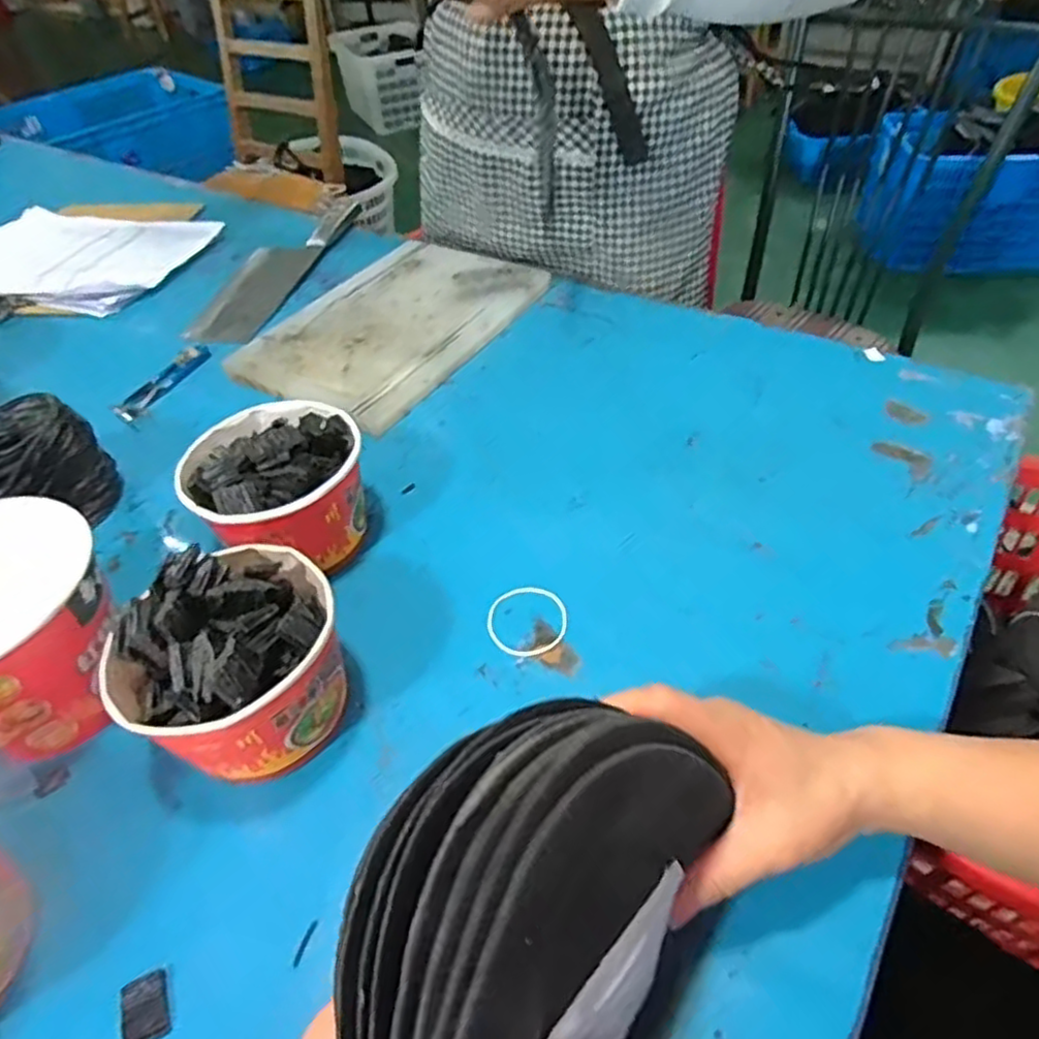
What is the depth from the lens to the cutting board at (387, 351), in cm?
72.1
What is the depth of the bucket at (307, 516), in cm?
49.7
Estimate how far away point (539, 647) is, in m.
0.466
